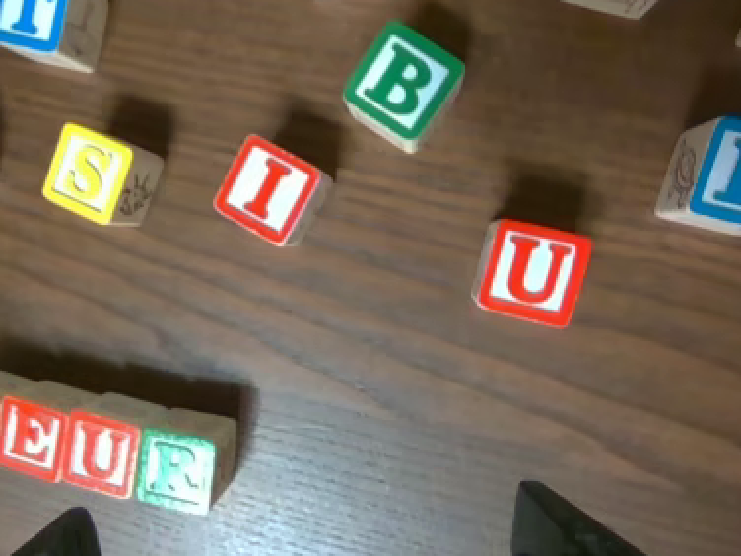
### If pixels are streamed from the bottom row upward, does the block at pixel column 403, row 87 arrive before the red-edged cube at pixel column 535, row 259?
no

### Suppose the robot wants the red-edged cube at pixel column 535, row 259 dead centre in its view. Should it rotate the camera right or left?
right

### If I poke the left side of the yellow cube at pixel column 105, row 172, as seen in the image, does it move closer to the red-edged cube at pixel column 535, row 259?
yes

### The yellow cube at pixel column 105, row 172 would vanish from the frame earliest under a pan in which direction, left or right?
right

